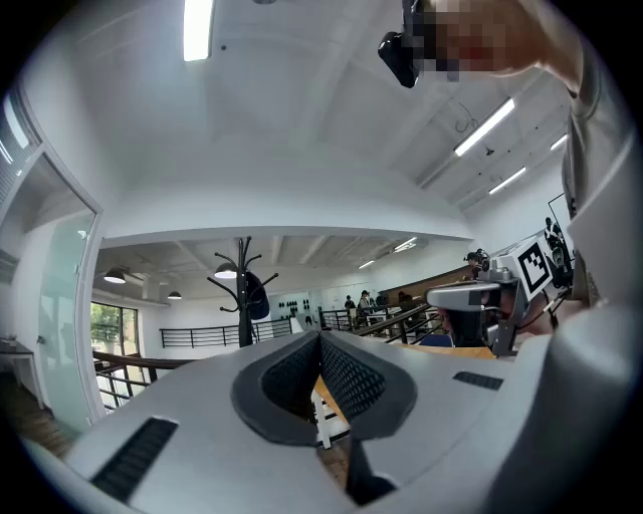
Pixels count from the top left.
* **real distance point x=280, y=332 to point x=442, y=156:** 807 centimeters
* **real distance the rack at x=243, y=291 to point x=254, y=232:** 89 centimeters
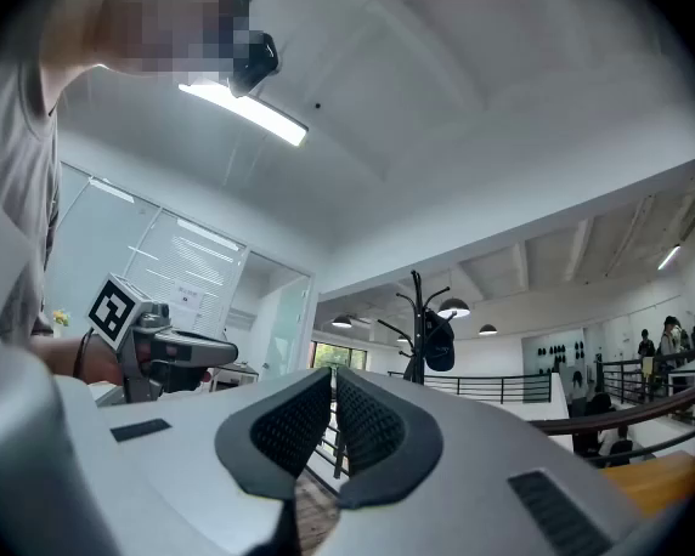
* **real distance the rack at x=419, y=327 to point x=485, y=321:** 553 centimeters
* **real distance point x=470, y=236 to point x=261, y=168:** 268 centimeters
